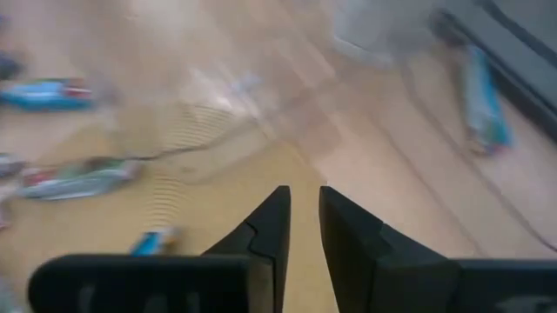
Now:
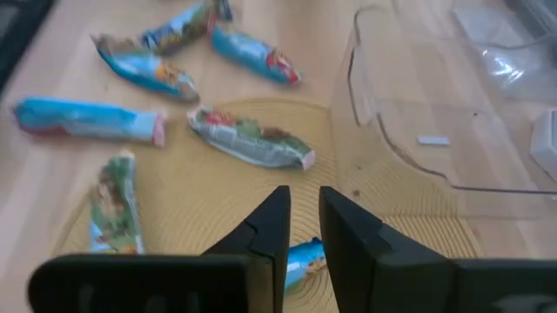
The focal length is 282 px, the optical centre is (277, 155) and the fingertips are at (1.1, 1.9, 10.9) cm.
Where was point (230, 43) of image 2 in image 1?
[24, 99]
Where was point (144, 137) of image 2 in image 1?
out of view
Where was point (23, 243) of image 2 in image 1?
out of view
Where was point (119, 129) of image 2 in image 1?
out of view
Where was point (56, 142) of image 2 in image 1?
out of view
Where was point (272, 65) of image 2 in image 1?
[71, 97]
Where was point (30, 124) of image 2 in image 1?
out of view
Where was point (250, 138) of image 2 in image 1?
[71, 179]
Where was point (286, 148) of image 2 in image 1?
[104, 170]
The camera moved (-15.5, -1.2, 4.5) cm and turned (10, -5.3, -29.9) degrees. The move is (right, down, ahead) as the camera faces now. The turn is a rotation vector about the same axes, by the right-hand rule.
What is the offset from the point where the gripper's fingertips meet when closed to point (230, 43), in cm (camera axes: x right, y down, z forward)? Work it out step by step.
In image 1: (24, 99)
Lens distortion: small
Without the rotation = (24, 99) rotated by (-10, 5.3, 29.9) degrees = (119, 51)
Disparity in x = 119 − 230 = -111 px
Pixels from centre = 119 − 277 = -158 px
Depth = (focal length × move right − pixels from centre × move ahead) / disparity = (282 × (-15.5) − (-158) × 4.5) / (-111) = (-4371 − (-711)) / (-111) = -3660 / (-111) = 33.0 cm
Right of the camera = (x − centre x) × depth / focal length = (230 − 277) × 33.0 / 282 = -5.5 cm
Down from the camera = (y − centre y) × depth / focal length = (43 − 155) × 33.0 / 282 = -13.1 cm
From the fingertips = (right, down, depth) − fingertips = (-5.5, -13.1, 33.0) − (1.1, 1.9, 10.9) = (-6.6, -15.0, 22.1) cm
Between the fingers? no
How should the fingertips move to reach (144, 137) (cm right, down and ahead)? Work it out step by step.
In image 1: out of view, so can't triangulate
Estimated depth ≈ 25.9 cm
Right of the camera = (x − centre x) × depth / focal length = (144 − 277) × 25.9 / 282 = -12.2 cm
Down from the camera = (y − centre y) × depth / focal length = (137 − 155) × 25.9 / 282 = -1.7 cm
From the fingertips = (right, down, depth) − fingertips = (-12.2, -1.7, 25.9) − (1.1, 1.9, 10.9) = (-13.3, -3.6, 15.0) cm
Between the fingers? no
